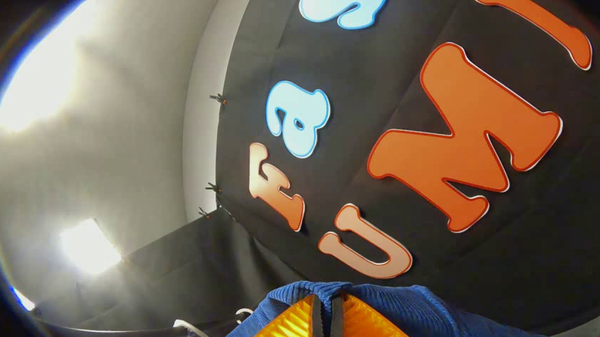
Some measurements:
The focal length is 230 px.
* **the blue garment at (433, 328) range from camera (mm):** 90
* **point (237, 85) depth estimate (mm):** 815
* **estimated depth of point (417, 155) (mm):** 433
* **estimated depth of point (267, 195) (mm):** 828
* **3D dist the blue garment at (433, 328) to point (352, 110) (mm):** 503
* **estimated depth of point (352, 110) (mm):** 514
